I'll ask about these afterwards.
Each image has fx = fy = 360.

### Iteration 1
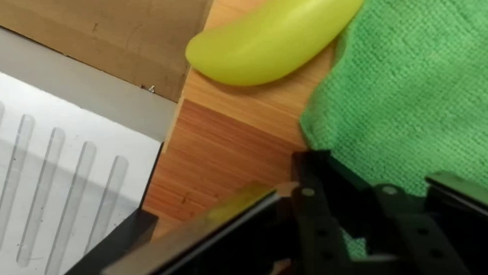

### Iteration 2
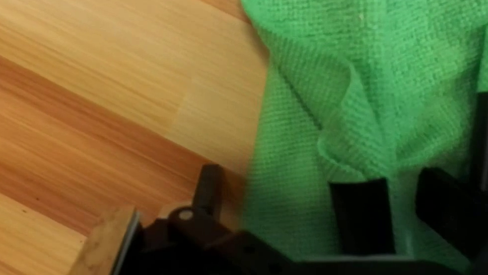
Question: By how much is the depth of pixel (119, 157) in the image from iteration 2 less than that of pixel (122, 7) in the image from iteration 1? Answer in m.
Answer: 0.113 m

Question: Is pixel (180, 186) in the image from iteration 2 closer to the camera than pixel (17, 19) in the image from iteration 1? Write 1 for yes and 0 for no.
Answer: 1

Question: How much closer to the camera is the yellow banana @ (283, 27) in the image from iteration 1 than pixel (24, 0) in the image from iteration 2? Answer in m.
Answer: 0.024 m

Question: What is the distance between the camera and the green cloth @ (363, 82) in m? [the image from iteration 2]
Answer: 0.136 m

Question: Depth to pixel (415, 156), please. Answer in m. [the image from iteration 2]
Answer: 0.144 m

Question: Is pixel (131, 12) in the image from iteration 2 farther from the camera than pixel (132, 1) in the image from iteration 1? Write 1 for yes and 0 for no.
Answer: 0

